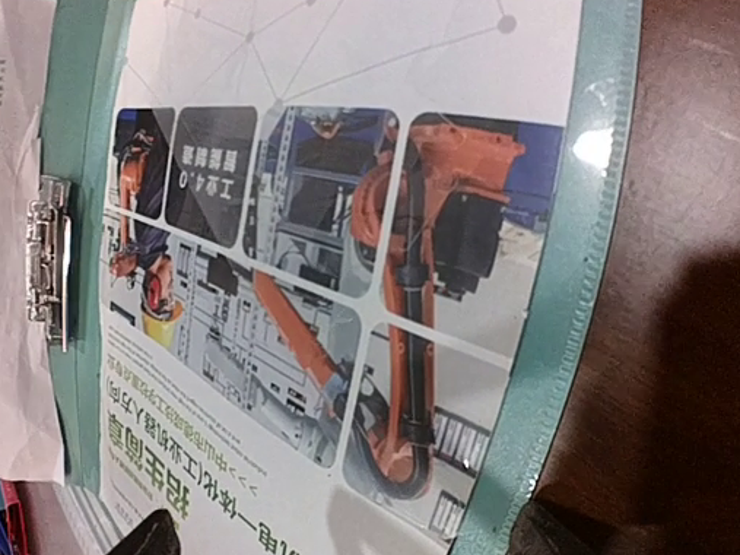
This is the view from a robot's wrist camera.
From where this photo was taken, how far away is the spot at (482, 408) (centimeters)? 10.2 cm.
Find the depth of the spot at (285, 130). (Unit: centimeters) 13.7 cm.
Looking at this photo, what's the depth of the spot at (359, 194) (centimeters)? 12.1 cm.
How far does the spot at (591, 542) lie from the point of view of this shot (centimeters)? 8.6 cm.
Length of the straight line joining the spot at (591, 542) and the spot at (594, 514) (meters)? 0.006 m.
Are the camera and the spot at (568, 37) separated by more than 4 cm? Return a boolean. True
